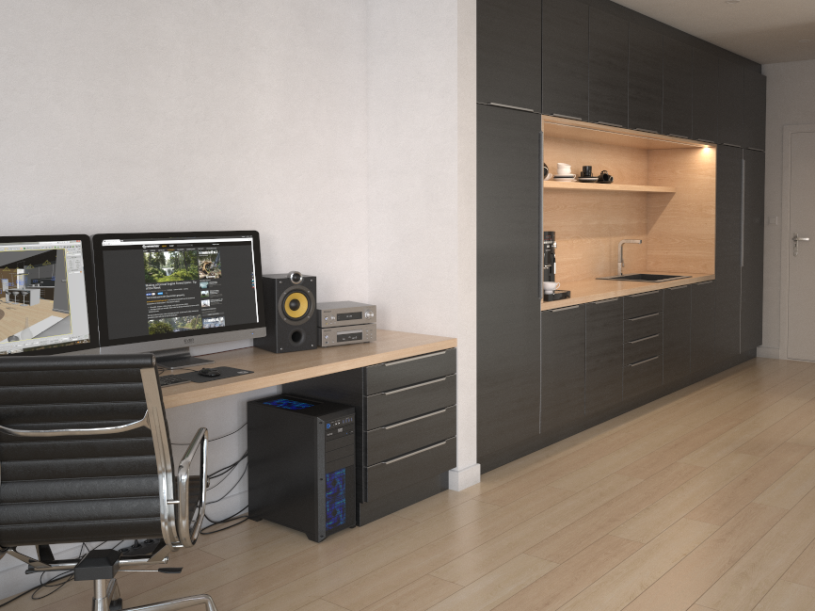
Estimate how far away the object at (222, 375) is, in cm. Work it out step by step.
Edge pixels: (181, 379), (245, 369)
True size ≈ 24.3 cm
Apparent size = √((245 − 181)² + (379 − 369)²) = 65 px
Focal length ≈ 830 px
Distance = focal length × true size ÷ apparent size = 830 × 24.3 ÷ 65 = 310.3 cm
